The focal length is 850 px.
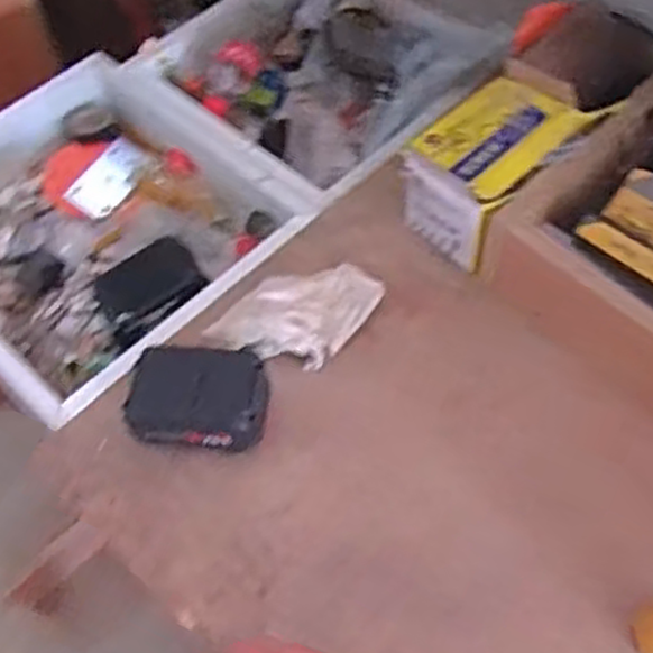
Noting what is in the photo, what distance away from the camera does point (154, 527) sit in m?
0.718

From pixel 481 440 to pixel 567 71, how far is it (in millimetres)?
393

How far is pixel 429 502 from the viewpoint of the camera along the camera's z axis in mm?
720

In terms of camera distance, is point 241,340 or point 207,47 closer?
point 241,340

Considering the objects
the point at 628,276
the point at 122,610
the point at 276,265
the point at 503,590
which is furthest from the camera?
the point at 122,610

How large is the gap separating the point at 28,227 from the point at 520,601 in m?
0.669

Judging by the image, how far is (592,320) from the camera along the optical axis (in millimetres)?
744

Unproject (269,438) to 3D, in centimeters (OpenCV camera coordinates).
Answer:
(-4.9, 9.7, 74.7)

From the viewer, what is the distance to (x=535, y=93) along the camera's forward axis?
2.683 ft

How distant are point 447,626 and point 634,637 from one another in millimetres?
137

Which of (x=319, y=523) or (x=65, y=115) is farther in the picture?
(x=65, y=115)

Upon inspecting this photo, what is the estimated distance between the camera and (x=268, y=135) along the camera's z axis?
101.4cm

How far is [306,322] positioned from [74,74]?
18.72 inches

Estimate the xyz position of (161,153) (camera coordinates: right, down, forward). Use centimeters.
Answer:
(-19.4, -20.4, 99.3)

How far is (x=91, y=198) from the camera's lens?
995 millimetres

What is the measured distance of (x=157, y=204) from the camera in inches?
37.77

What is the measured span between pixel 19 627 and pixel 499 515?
3.305ft

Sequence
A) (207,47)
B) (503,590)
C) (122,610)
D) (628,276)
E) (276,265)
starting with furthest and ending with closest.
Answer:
(122,610), (207,47), (276,265), (628,276), (503,590)

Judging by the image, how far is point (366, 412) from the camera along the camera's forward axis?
0.769 meters

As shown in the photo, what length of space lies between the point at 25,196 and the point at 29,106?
0.361ft

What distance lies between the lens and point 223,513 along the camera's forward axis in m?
0.722

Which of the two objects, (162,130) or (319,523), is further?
(162,130)

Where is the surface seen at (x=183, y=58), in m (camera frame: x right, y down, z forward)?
(-0.181, -0.339, 1.065)
